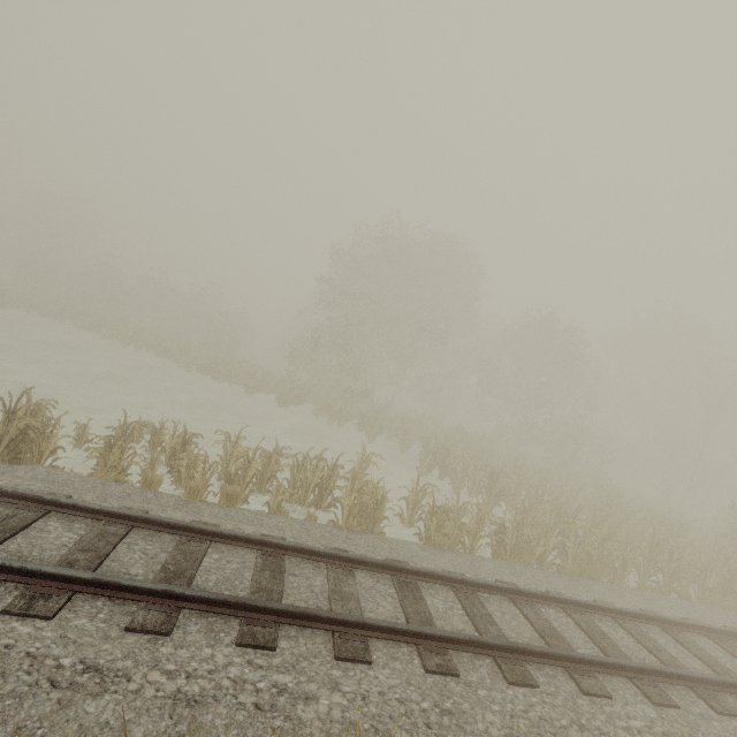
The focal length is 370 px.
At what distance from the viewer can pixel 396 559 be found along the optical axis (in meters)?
7.40

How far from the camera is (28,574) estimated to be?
4.32 m

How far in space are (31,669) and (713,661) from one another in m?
10.7

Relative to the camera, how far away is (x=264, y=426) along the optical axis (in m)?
18.1

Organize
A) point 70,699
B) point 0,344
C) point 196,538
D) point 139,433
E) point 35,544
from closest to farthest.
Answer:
point 70,699
point 35,544
point 196,538
point 139,433
point 0,344

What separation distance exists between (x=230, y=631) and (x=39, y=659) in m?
1.82

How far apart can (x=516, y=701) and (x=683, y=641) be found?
5276 mm

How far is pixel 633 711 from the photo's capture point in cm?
521

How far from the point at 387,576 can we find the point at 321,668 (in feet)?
8.18

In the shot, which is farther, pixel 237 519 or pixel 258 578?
pixel 237 519

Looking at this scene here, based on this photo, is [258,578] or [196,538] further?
[196,538]

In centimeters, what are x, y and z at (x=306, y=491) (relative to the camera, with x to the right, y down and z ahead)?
(-168, 335, 1007)

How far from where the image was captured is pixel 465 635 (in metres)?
5.38

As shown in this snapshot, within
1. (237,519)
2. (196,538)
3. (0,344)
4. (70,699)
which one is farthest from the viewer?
(0,344)

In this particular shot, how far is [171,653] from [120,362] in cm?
2496

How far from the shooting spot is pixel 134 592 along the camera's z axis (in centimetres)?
454

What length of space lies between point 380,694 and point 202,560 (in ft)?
10.1

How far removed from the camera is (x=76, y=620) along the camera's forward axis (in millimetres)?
4070

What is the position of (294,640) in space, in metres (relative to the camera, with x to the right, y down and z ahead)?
(-0.94, 3.45, 4.66)

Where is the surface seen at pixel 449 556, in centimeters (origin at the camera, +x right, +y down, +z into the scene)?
(188, 435, 852)

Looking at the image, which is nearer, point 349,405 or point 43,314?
point 349,405

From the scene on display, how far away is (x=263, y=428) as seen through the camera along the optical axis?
58.1 feet
